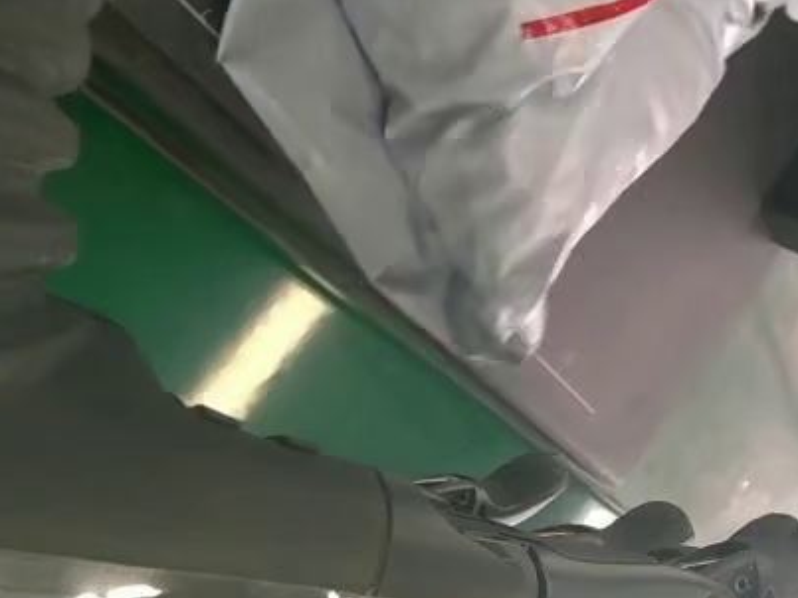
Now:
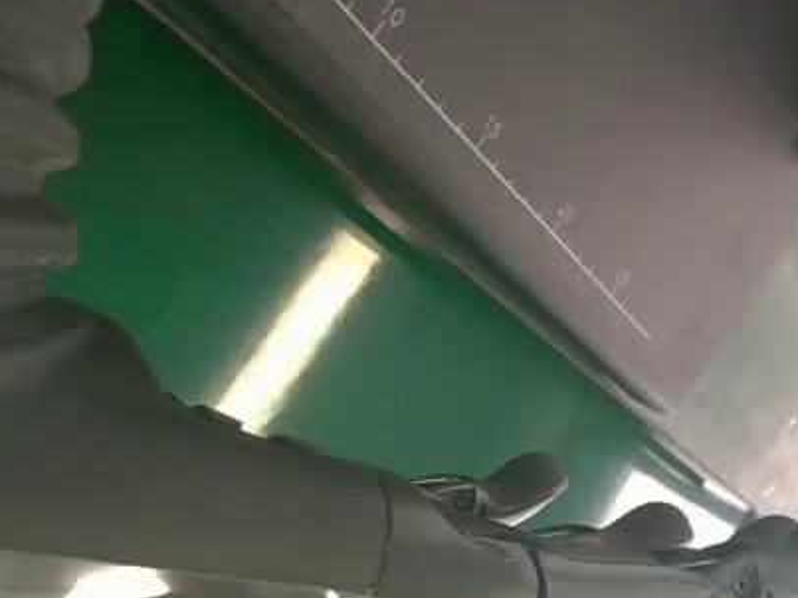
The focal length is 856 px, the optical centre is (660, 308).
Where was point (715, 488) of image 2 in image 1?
hidden
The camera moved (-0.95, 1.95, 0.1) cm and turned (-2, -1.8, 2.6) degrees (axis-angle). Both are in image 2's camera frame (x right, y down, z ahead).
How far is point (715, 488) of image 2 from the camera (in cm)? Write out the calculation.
Match in image 1: hidden, so can't triangulate
Estimated depth ≈ 55.0 cm
